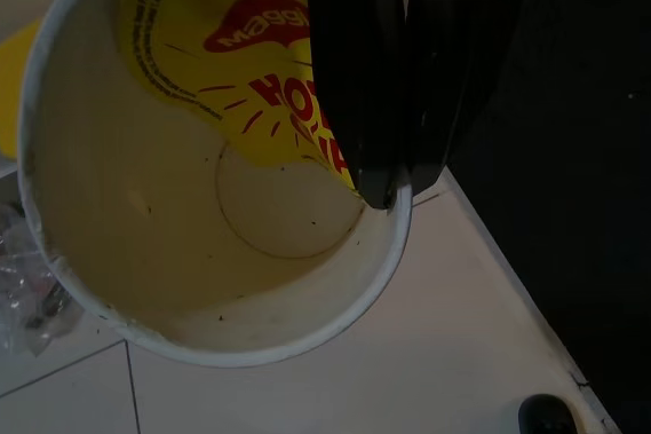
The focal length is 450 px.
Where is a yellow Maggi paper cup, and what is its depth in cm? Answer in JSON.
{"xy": [221, 260], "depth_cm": 15.5}
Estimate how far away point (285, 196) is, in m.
0.170
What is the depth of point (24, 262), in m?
0.627
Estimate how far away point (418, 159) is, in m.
0.079
